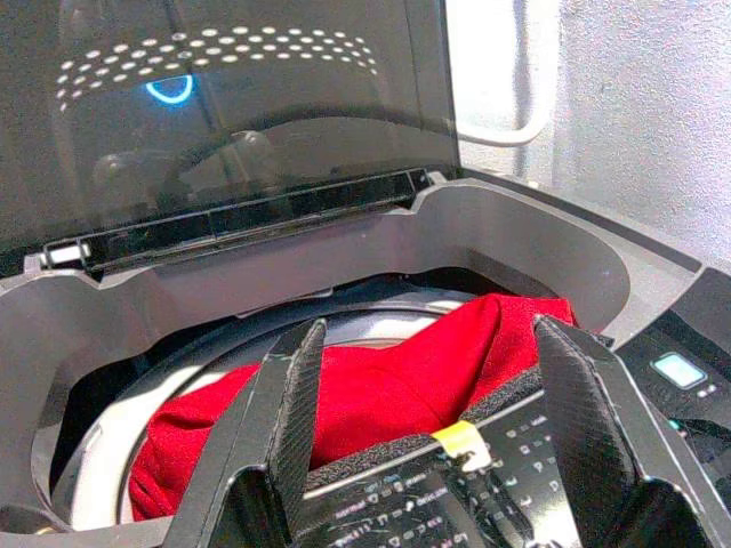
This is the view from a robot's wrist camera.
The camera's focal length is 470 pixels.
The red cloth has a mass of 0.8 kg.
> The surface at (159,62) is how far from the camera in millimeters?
367 mm
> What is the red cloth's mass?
0.8 kg
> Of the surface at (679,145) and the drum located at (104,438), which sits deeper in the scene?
The surface at (679,145)
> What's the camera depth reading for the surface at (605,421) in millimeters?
74 mm
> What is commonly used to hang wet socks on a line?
Clothes pegs
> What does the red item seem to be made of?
It seems to be made of soft fabric.
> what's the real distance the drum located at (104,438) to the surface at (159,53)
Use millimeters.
303 mm
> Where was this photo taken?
At an open top-loading washing machine
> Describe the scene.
A top-loading washing machine stands open with its dark, glossy lid raised against a pale wall. Red cloth is bunched up in the opening, and two dark gripper fingers reach in from the bottom of the view. A panel with printed labels and a small lit display are also visible.
